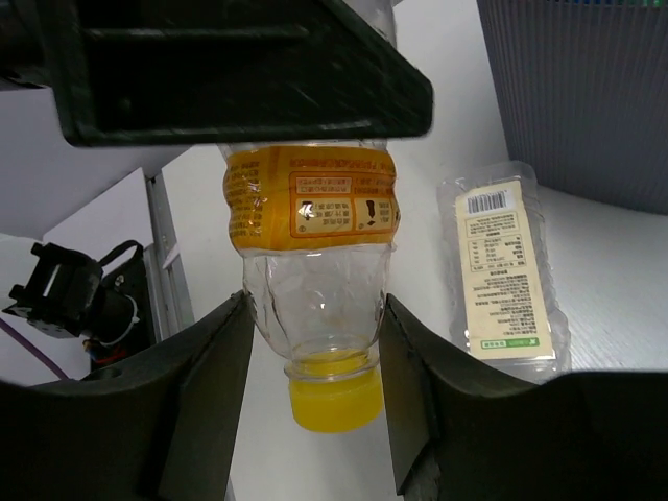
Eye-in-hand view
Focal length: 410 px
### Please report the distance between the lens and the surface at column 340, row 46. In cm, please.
about 9.3 centimetres

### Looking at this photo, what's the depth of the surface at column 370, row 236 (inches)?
about 4.7 inches

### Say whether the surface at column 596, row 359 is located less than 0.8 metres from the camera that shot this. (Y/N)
Y

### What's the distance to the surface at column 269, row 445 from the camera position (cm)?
about 38.1 centimetres

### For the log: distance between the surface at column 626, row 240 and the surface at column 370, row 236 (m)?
about 0.326 metres

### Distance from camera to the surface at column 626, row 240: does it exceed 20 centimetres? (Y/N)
Y

